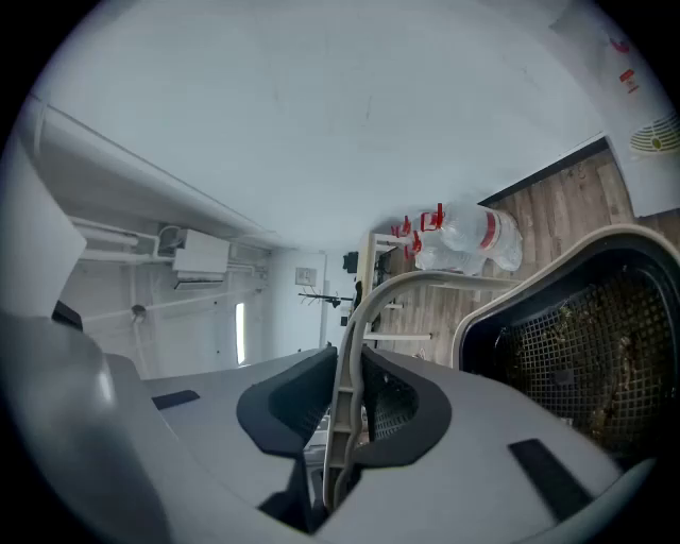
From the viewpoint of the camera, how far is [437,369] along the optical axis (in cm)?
6.8

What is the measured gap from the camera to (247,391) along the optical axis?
5.0cm

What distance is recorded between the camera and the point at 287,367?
75mm

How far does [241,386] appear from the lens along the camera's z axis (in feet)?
0.172

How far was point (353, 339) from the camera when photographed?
97mm

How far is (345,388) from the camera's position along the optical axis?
0.270 ft

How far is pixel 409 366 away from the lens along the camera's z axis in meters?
0.076
